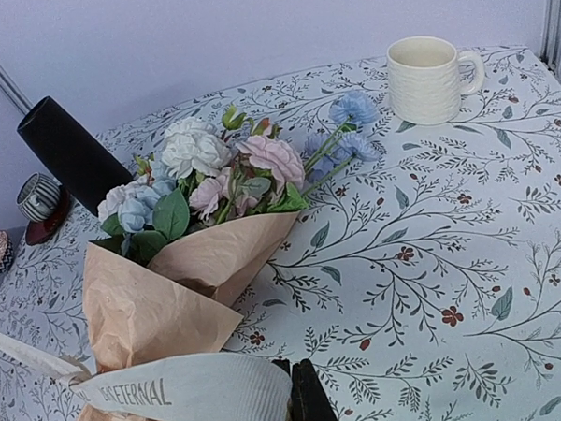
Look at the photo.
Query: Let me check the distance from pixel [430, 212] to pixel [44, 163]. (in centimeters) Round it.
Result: around 52 centimeters
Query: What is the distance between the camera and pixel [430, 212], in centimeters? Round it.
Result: around 30 centimeters
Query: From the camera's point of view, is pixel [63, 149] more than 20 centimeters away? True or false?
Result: true
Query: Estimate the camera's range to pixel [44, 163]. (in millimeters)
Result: around 387 millimeters
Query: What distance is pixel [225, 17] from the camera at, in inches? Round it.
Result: around 19 inches
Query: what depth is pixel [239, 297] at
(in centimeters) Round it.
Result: around 32 centimeters
